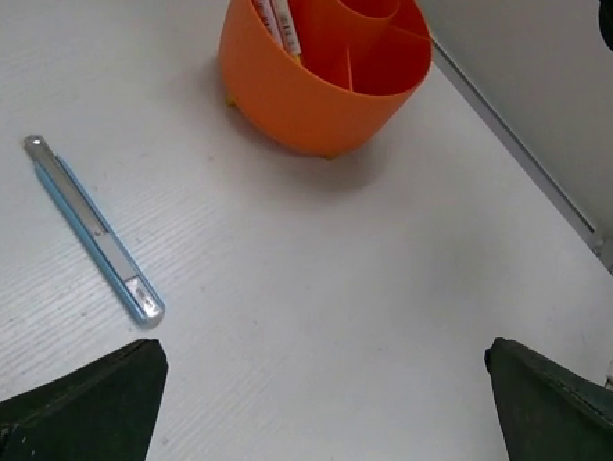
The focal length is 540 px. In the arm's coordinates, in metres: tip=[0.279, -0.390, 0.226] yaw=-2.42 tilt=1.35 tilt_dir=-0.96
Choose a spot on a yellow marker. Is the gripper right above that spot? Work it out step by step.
Yellow marker: at (283, 22)
Spot straight below the gripper: (182, 454)
Error right in the picture ≈ 0.016 m
Error up in the picture ≈ 0.267 m
Picture right, in the arm's axes = (cos(yaw), sin(yaw)) = (cos(-2.42), sin(-2.42)) = (-0.751, -0.661)
Picture up, in the arm's axes = (-sin(yaw), cos(yaw)) = (0.661, -0.751)
Move = error right · picture right + error up · picture up = 0.016 · (-0.751, -0.661) + 0.267 · (0.661, -0.751) = (0.164, -0.211) m
New position = tip + move = (0.279, -0.390) + (0.164, -0.211) = (0.443, -0.601) m
Distance to move = √(0.164² + (-0.211)²) = 0.267 m
Lined up (within 0.02 m)? 0.267 ≥ 0.02, so no
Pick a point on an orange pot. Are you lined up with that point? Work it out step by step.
Orange pot: at (366, 46)
Spot straight below the gripper: (182, 454)
Error right in the picture ≈ 0.074 m
Error up in the picture ≈ 0.263 m
Picture right, in the arm's axes = (cos(yaw), sin(yaw)) = (cos(-2.42), sin(-2.42)) = (-0.751, -0.661)
Picture up, in the arm's axes = (-sin(yaw), cos(yaw)) = (0.661, -0.751)
Move = error right · picture right + error up · picture up = 0.074 · (-0.751, -0.661) + 0.263 · (0.661, -0.751) = (0.118, -0.246) m
New position = tip + move = (0.279, -0.390) + (0.118, -0.246) = (0.397, -0.636) m
Distance to move = √(0.118² + (-0.246)²) = 0.273 m
Lined up (within 0.02 m)? 0.273 ≥ 0.02, so no
